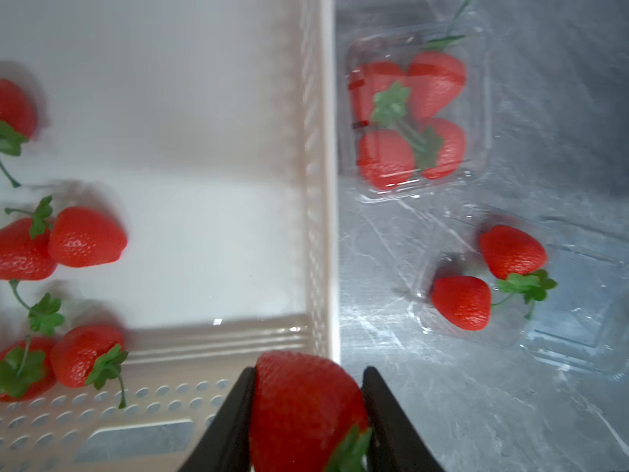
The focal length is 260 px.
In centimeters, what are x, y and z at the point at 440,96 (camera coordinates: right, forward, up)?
(8.2, 17.0, 8.5)

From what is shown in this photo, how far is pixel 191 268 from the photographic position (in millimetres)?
207

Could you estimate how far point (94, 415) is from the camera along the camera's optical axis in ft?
0.594

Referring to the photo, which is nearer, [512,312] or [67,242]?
[67,242]

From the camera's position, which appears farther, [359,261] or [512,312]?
[512,312]

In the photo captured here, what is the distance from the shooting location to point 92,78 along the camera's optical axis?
0.178 metres

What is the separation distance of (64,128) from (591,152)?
1.347 feet

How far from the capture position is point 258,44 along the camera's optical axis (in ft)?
0.604

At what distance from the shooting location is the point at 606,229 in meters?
0.237

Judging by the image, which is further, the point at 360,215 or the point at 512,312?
the point at 512,312

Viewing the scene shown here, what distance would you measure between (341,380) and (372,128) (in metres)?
0.143

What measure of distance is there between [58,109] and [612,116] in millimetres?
426

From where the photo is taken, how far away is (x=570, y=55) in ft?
0.680

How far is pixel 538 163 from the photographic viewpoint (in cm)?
22.0

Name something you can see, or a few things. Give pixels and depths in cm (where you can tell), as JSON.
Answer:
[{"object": "white basket", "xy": [320, 163]}, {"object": "red strawberry", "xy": [306, 412], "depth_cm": 6.7}, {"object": "closed clear container", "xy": [392, 196]}]

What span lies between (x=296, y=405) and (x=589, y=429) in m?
0.379

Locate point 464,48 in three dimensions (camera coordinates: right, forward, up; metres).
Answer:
(0.113, 0.199, 0.133)

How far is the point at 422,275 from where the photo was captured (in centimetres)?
22.8
